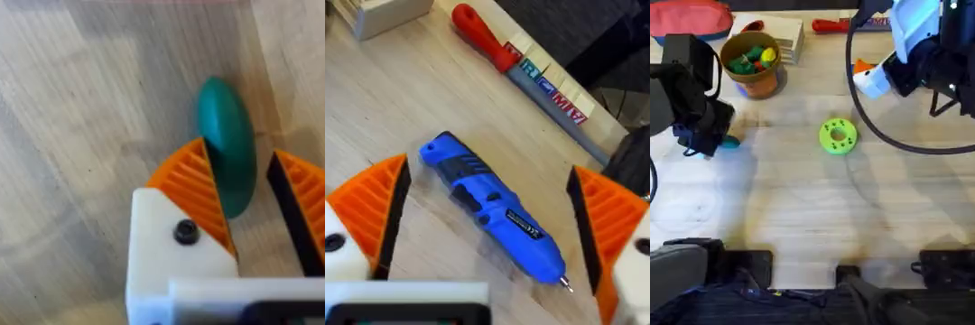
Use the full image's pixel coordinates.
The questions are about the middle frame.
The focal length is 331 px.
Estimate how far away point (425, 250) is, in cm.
33.8
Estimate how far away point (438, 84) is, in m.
0.411
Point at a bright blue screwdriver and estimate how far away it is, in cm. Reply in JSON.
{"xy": [494, 211], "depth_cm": 34.1}
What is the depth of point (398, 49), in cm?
40.2
